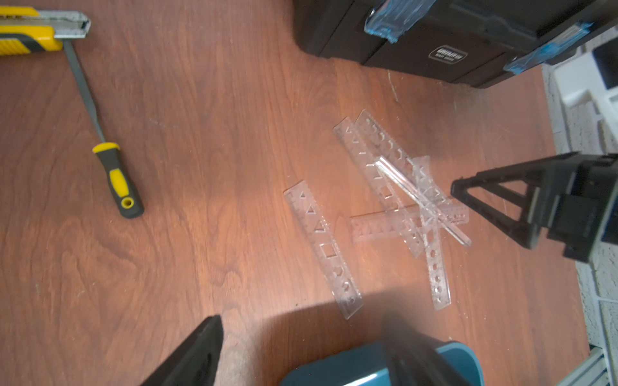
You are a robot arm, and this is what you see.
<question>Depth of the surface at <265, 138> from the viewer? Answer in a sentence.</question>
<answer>The distance from the camera to the surface at <265, 138> is 245mm.</answer>
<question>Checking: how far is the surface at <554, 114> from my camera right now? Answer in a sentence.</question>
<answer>The range from the camera to the surface at <554, 114> is 528mm.</answer>
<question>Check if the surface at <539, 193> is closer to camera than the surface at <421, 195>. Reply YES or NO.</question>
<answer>YES</answer>
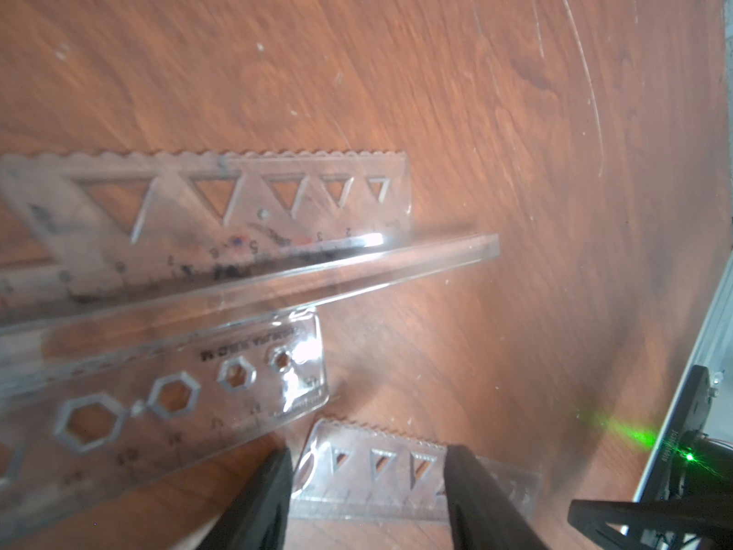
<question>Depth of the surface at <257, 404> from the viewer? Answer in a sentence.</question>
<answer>The distance from the camera to the surface at <257, 404> is 90mm.</answer>
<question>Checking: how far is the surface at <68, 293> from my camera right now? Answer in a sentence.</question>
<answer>The range from the camera to the surface at <68, 293> is 68mm.</answer>
